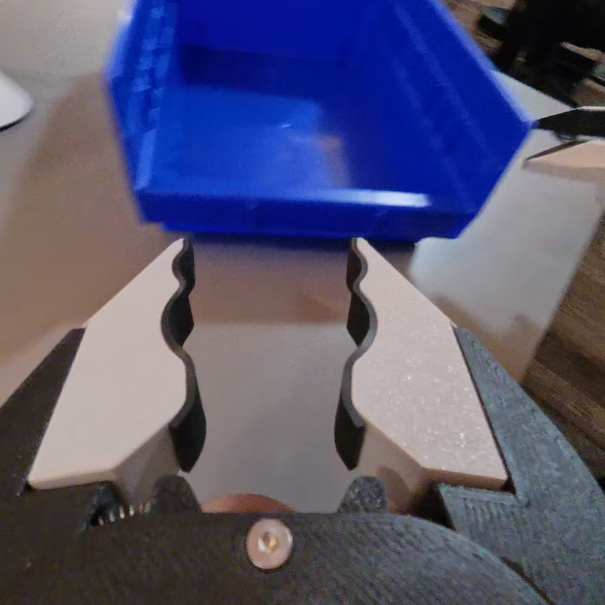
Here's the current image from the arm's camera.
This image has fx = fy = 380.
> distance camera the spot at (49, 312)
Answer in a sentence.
The spot at (49, 312) appears at a camera distance of 197 mm.
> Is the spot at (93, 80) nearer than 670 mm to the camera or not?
yes
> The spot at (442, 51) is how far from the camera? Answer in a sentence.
Along the camera's viewing axis, the spot at (442, 51) is 275 mm out.
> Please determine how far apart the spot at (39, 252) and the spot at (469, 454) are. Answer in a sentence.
The distance separating the spot at (39, 252) and the spot at (469, 454) is roughly 243 mm.
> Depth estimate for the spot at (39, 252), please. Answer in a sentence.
The distance from the camera to the spot at (39, 252) is 215 mm.
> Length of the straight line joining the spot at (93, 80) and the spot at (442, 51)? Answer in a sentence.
The actual distance between the spot at (93, 80) and the spot at (442, 51) is close to 290 mm.
